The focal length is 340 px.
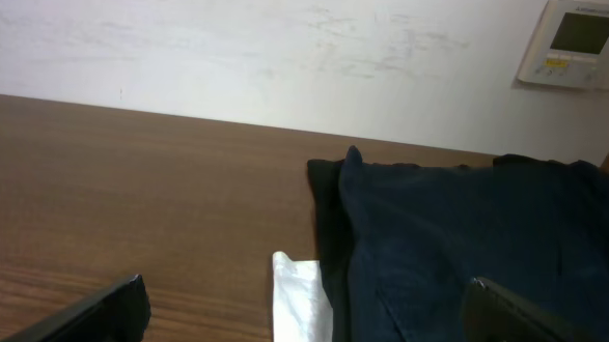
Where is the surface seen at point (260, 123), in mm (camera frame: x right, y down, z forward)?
(-81, -88, 629)

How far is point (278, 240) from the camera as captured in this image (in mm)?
364

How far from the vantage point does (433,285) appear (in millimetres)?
292

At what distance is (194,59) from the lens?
1.897ft

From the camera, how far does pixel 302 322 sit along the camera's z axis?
10.77 inches

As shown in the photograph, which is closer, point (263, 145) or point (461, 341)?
point (461, 341)

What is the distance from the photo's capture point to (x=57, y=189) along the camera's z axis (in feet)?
1.315

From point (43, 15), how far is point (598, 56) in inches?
35.62

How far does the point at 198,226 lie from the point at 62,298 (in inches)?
5.28

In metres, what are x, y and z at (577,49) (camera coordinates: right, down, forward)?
(0.431, -0.193, 0.525)

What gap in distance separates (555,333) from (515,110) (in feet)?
2.101

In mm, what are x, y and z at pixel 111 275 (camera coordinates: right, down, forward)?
(-174, 94, 301)

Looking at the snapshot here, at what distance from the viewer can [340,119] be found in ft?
2.032

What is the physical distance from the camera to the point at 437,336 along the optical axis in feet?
0.807

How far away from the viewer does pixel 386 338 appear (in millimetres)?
241

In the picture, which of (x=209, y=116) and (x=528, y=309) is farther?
(x=209, y=116)

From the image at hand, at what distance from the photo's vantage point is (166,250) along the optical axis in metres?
0.335

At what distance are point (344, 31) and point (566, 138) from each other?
456 mm

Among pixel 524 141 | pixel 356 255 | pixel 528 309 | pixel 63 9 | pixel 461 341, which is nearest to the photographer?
pixel 528 309

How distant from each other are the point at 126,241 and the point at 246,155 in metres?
0.227

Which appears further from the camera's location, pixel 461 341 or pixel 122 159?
pixel 122 159

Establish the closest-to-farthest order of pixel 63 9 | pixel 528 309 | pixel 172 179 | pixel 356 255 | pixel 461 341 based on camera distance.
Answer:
1. pixel 528 309
2. pixel 461 341
3. pixel 356 255
4. pixel 172 179
5. pixel 63 9

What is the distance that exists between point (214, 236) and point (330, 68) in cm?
35.7
